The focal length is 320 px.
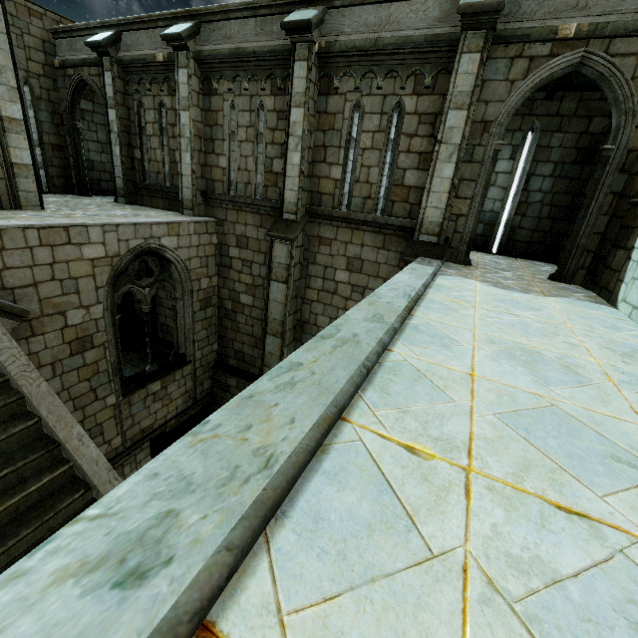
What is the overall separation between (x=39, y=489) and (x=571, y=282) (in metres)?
9.49

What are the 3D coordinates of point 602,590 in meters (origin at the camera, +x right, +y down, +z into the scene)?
(0.99, 0.95, 1.11)

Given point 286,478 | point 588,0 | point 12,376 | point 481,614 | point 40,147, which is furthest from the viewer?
point 40,147

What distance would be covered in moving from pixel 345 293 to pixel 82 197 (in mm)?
10664

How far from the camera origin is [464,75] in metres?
6.21

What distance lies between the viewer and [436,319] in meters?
3.59

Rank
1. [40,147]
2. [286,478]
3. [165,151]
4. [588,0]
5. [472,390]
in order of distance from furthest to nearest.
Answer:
[40,147], [165,151], [588,0], [472,390], [286,478]

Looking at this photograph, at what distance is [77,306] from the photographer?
7078mm

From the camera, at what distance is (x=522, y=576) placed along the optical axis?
1127 millimetres

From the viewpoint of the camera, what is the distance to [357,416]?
1.85 meters

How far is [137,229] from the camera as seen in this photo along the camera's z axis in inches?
310

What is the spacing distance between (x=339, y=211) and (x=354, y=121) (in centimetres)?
213

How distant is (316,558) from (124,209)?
11442 millimetres

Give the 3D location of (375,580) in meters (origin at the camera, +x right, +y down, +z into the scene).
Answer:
(0.19, 0.87, 1.06)

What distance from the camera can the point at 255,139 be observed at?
888 centimetres

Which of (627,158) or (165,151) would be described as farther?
(165,151)

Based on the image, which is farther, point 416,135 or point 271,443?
point 416,135

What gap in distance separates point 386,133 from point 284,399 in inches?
300

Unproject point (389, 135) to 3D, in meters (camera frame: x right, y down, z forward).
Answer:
(1.65, -4.31, 7.47)

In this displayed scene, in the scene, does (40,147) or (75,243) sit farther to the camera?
(40,147)

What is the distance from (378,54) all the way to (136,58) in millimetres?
7448

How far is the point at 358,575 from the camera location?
107 centimetres

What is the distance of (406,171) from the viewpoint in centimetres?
751
